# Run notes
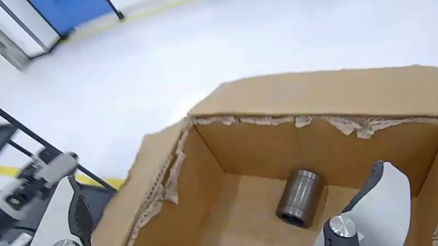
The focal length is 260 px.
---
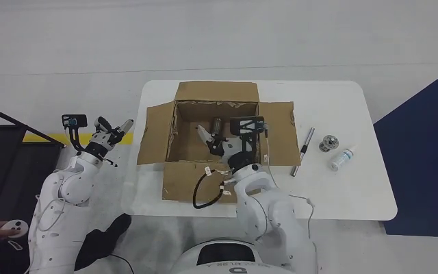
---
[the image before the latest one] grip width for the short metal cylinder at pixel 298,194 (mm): 52
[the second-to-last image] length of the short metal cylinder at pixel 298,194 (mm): 84
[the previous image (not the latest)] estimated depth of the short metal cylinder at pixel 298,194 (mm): 359
